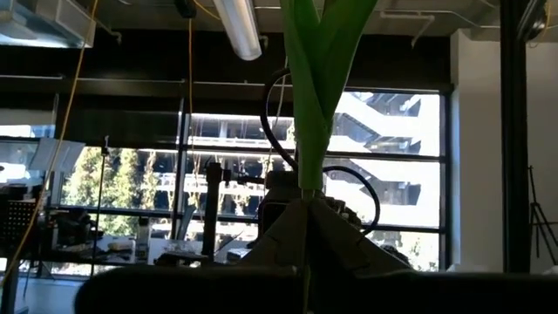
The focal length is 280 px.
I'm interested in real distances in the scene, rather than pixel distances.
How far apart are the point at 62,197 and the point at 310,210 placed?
403.5 centimetres

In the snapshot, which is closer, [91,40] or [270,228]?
[270,228]

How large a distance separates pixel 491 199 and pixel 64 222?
3828 mm

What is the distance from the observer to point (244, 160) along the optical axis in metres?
3.24

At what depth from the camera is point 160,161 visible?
3271mm

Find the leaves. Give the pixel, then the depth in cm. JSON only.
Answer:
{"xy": [327, 52], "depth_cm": 9.9}

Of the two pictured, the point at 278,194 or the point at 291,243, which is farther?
the point at 278,194

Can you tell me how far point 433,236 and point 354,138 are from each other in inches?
55.55

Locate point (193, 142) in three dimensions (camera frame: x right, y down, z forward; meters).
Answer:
(-1.030, -0.201, 3.277)

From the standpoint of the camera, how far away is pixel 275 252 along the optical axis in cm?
6.3

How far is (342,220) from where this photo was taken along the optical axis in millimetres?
82

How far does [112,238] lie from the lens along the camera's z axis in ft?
7.14

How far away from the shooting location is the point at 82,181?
126.95 inches

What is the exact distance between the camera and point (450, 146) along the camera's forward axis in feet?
10.23

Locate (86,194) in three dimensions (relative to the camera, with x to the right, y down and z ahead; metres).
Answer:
(-2.241, 0.393, 3.215)

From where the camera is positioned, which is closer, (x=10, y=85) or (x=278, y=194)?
(x=278, y=194)

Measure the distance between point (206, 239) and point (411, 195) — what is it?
2.82 meters

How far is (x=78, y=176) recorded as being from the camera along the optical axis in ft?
10.58
